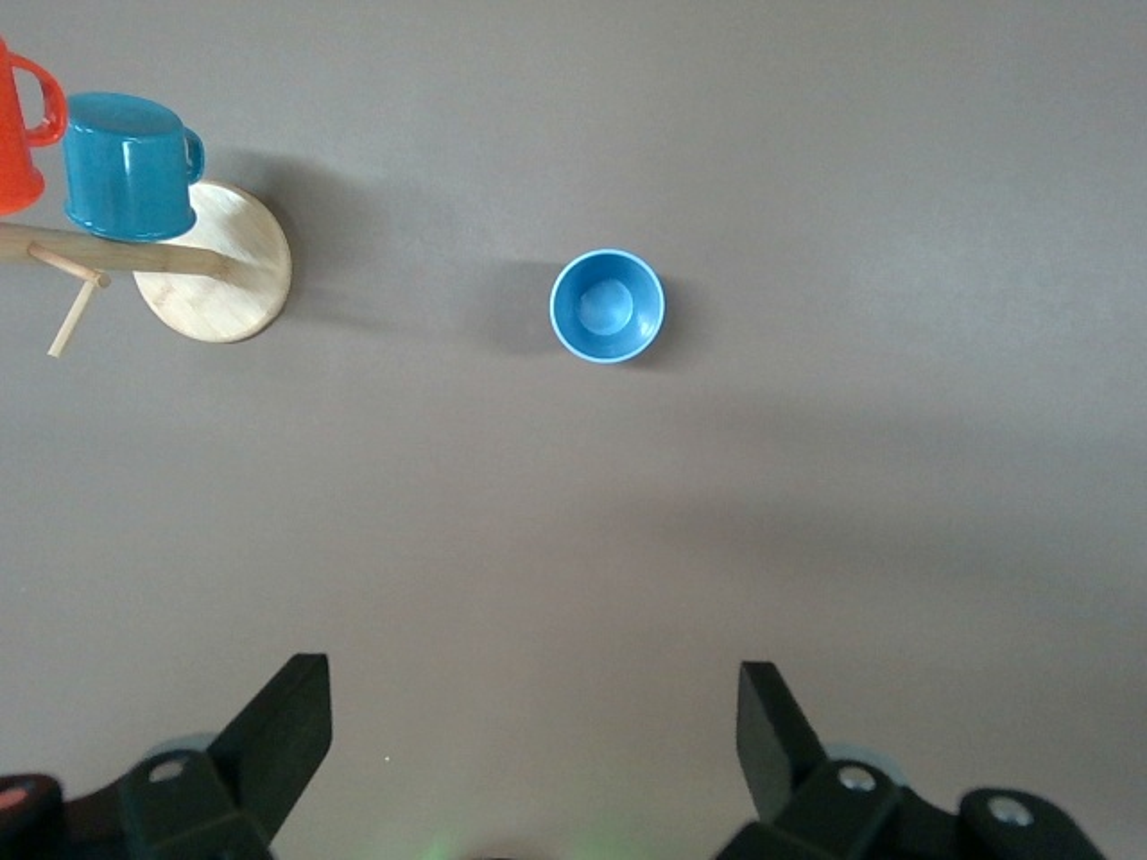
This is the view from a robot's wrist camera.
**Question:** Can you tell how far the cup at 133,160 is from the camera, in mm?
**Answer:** 423

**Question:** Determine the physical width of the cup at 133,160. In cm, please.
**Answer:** 8.5

